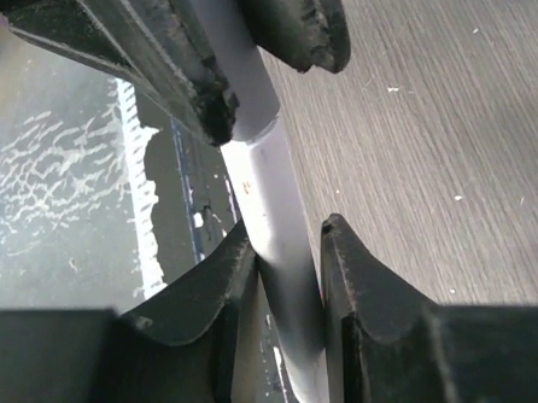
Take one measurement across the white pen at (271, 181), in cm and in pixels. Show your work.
Real size ≈ 1.3 cm
Edges: (235, 192), (295, 175)
Apparent size = √((295 − 235)² + (192 − 175)²) = 62 px
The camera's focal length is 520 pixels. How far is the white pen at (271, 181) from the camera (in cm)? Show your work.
Distance = focal length × real size / apparent size = 520 × 1.3 / 62 = 10.9 cm
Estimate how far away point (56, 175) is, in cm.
53.4
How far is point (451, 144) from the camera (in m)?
0.289
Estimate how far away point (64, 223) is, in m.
0.508
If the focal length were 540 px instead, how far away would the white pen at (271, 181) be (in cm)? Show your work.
Distance = focal length × real size / apparent size = 540 × 1.3 / 62 = 11.3 cm
